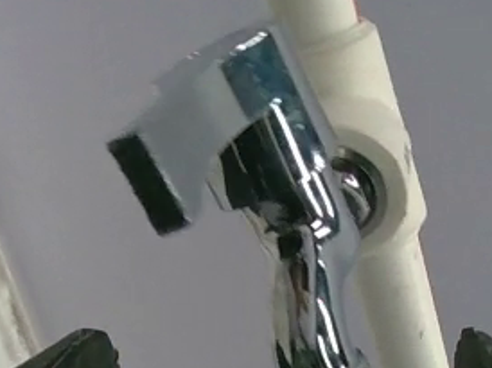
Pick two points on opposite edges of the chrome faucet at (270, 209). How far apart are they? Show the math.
True size ≈ 5.8 cm
Edge pixels: (176, 66), (345, 323)
Size in pixels = √((345 − 176)² + (323 − 66)²) = 308 px
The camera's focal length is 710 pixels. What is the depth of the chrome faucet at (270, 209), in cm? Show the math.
Depth = focal length × true size / size in pixels = 710 × 5.8 / 308 = 13.4 cm
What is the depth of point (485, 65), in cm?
52.9
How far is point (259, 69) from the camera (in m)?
0.129
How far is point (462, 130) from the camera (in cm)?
54.8
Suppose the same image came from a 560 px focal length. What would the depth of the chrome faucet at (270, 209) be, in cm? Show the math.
Depth = focal length × true size / size in pixels = 560 × 5.8 / 308 = 10.5 cm
